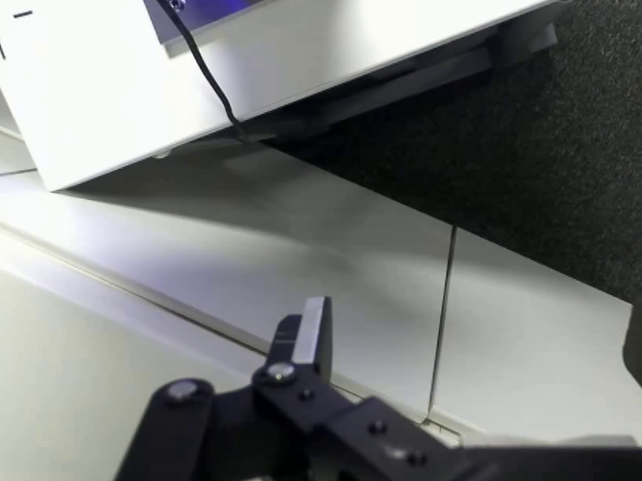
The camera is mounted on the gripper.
Determine whether the surface at <62, 91> is located at a distance greater than 300 mm from the camera. Yes.
Now determine: the surface at <164, 182> or the surface at <211, 13>, which is farther from the camera? surface at <164, 182>
Find the distance between the surface at <613, 125> and the camera. Give it in millimeters. A rough figure will do. 1144
